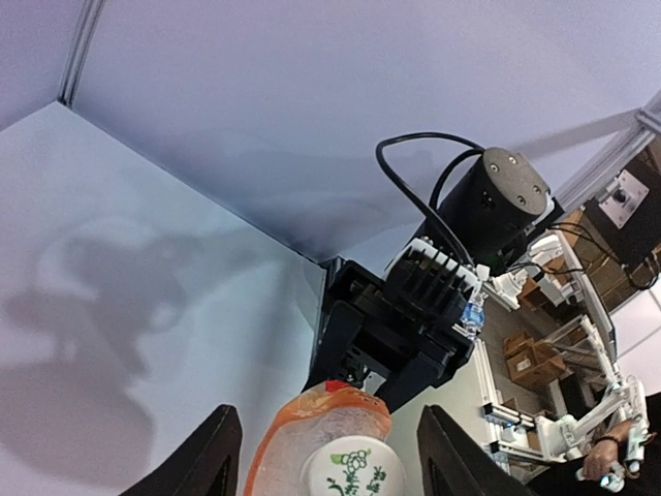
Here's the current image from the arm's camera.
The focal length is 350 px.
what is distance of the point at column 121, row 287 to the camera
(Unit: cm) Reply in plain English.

The distance between the lens and the point at column 121, row 287 is 43.7 cm.

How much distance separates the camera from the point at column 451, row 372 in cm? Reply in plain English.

The estimated depth of the point at column 451, row 372 from the camera is 20.7 cm.

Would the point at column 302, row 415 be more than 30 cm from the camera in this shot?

No

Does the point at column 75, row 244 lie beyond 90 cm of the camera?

No

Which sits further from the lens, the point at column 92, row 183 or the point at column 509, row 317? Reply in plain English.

Depth comparison of the point at column 509, row 317 and the point at column 92, row 183: the farther is the point at column 509, row 317.

